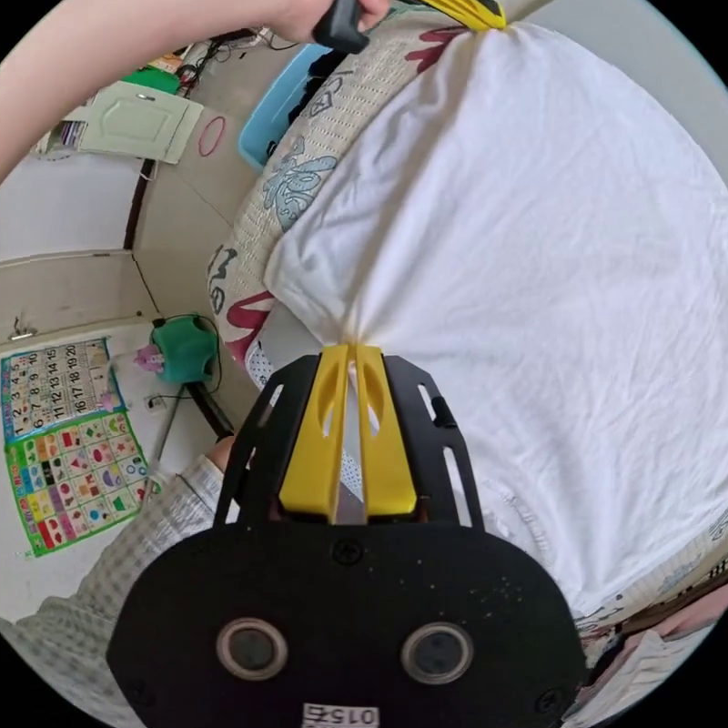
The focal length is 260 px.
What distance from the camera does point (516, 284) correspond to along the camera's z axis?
0.200 metres

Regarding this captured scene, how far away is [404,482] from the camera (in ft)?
0.215

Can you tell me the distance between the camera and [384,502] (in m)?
0.061

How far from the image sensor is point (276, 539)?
0.047 meters

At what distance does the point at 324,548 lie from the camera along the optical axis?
0.151 ft

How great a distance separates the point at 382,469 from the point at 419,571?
3.0cm

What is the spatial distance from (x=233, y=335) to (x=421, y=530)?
1.205 feet

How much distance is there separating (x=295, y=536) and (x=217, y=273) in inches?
16.52

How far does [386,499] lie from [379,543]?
0.049ft

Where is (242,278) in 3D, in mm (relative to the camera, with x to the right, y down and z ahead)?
(-168, -119, 322)

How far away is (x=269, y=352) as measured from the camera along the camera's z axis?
320 mm

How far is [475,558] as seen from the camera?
0.045m

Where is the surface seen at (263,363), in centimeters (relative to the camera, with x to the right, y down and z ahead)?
(-13.5, -0.1, 33.1)

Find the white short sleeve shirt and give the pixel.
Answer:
(551,257)

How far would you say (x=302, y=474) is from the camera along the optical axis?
6.7cm
